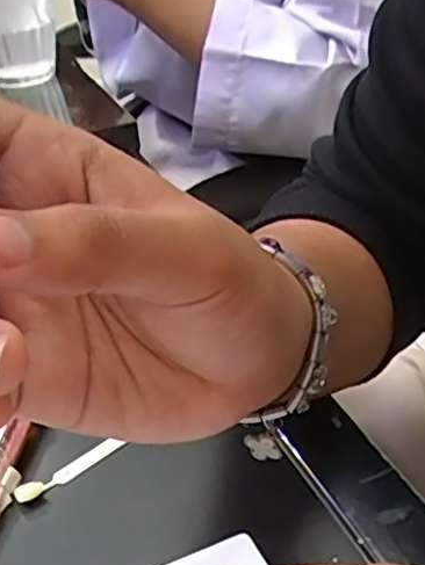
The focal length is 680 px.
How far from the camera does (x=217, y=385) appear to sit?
0.185 metres

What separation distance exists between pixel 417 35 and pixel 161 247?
7.82 inches

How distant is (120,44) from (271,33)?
8.91 inches

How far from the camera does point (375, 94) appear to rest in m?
0.319

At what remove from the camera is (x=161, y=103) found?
72.5 centimetres

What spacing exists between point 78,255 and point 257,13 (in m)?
0.513

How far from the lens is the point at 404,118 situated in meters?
0.302

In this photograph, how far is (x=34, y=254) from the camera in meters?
0.121

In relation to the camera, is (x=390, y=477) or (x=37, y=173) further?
(x=390, y=477)

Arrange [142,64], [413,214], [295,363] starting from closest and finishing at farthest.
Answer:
[295,363], [413,214], [142,64]

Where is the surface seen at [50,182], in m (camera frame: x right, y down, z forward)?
(-0.037, -0.022, 0.156)

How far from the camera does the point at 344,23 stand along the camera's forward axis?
57.8 cm

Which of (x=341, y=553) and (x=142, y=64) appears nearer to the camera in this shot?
(x=341, y=553)

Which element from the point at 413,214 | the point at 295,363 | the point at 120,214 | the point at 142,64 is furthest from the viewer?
the point at 142,64

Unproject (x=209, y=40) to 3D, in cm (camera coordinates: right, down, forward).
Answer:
(-0.4, -19.1, 57.4)

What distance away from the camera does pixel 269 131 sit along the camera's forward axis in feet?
1.938

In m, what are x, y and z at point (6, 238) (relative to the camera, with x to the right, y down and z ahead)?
(-0.036, -0.008, 0.118)

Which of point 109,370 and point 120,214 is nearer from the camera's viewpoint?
point 120,214

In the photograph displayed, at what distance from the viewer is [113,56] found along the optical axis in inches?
29.85

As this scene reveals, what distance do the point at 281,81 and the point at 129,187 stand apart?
16.96 inches

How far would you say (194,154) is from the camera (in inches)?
29.97

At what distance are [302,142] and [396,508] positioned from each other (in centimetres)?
39.8
